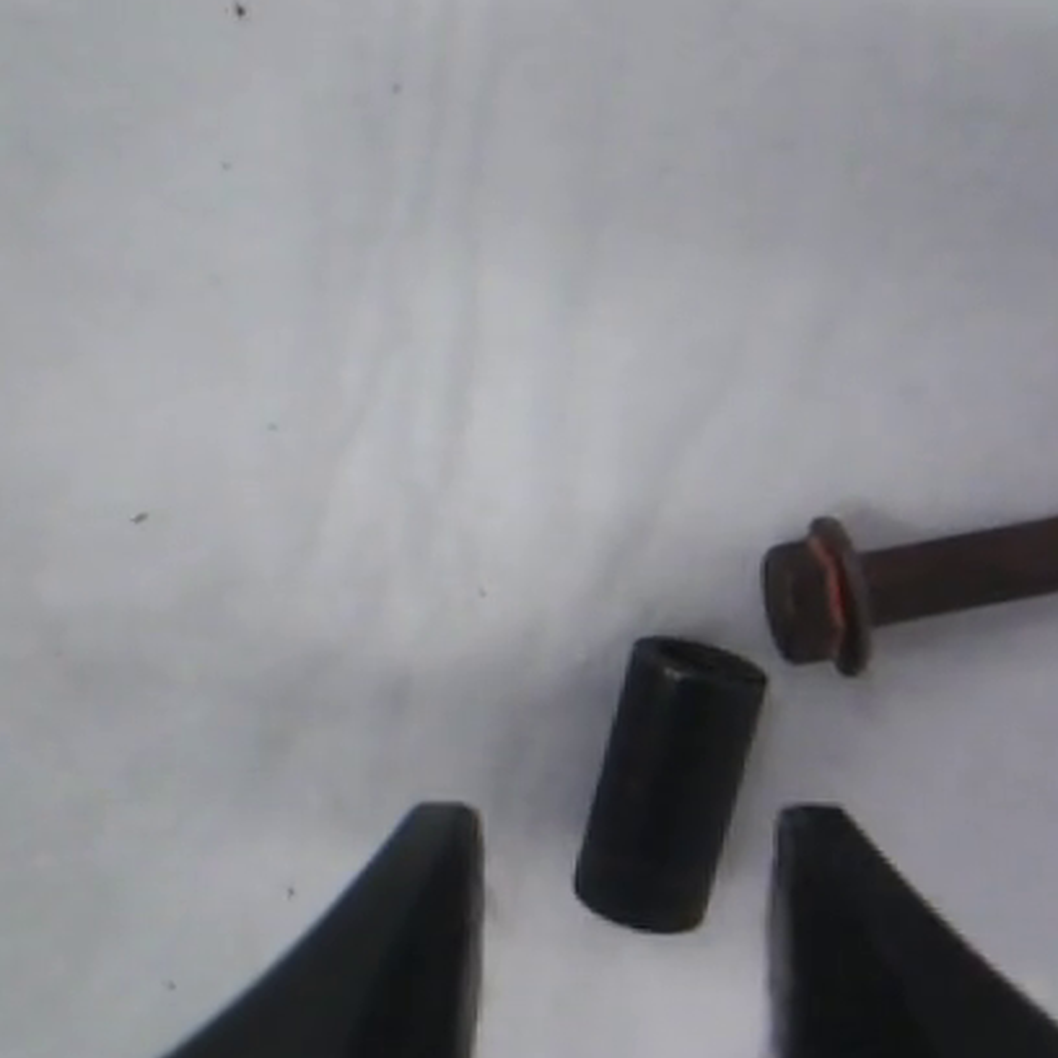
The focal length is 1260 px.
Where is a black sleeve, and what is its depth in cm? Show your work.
Location: (675, 787)
Edges: (632, 925), (705, 644)
Apparent size = √((705 − 632)² + (925 − 644)²) = 290 px
Actual size ≈ 3.8 cm
Distance from the camera = focal length × actual size ÷ apparent size = 1260 × 3.8 ÷ 290 = 16.5 cm
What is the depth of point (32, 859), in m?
0.175
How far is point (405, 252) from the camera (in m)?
0.165
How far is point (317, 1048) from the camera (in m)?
0.075
